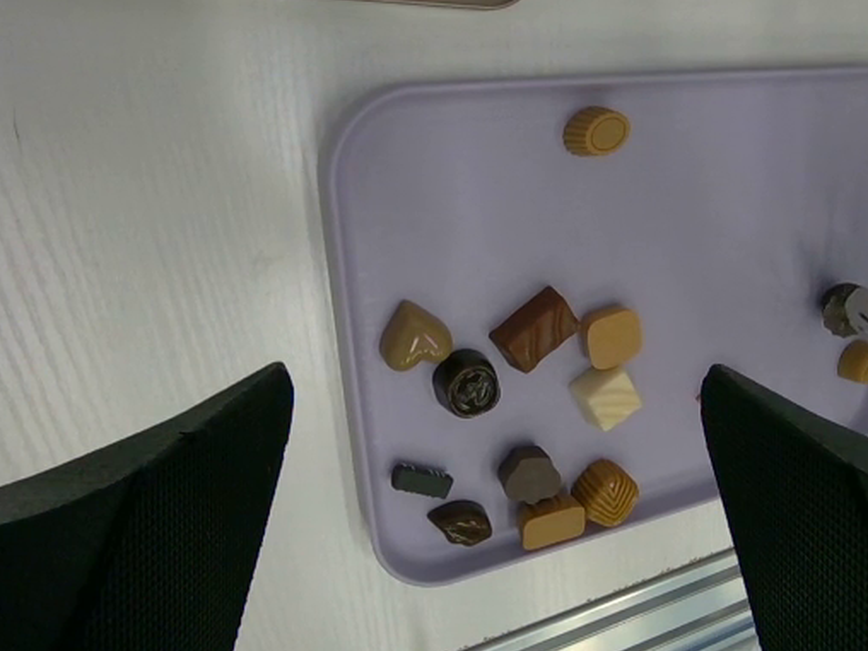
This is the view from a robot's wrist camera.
Prompt: How much does the chocolate measure along its longest side?
A. 1.4 inches
B. 0.5 inches
C. 0.8 inches
Response: A

Prompt: Quick check: width of the chocolate?
Response: 0.9 inches.

Prompt: Find the distance between the chocolate @ (x=535, y=327) and the lavender tray @ (x=732, y=176).
A. 47.9 inches
B. 4.8 inches
C. 22.3 inches
D. 10.3 inches
Response: B

Prompt: how far away is the lavender tray from the camera in this shot
A. 8.8 inches
B. 25.2 inches
C. 17.7 inches
D. 12.5 inches
Response: D

Prompt: Estimate the camera's range to the chocolate.
A. 6.9 inches
B. 11.1 inches
Response: B

